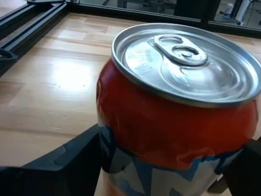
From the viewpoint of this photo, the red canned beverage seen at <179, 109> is 5 cm away.
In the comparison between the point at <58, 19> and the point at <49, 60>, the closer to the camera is the point at <49, 60>.
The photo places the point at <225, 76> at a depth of 6 cm.
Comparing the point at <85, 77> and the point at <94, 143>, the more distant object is the point at <85, 77>.
